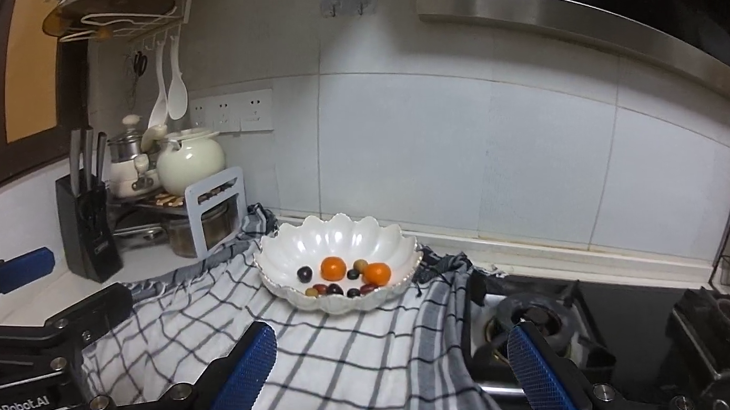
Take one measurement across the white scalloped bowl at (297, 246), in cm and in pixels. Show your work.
Real span ≈ 27.1 cm
Edge pixels: (259, 271), (421, 256)
Span in pixels = √((421 - 259)² + (271 - 256)²) = 163 px
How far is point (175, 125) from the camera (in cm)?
68.2
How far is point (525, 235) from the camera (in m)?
0.63
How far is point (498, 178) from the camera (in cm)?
59.8
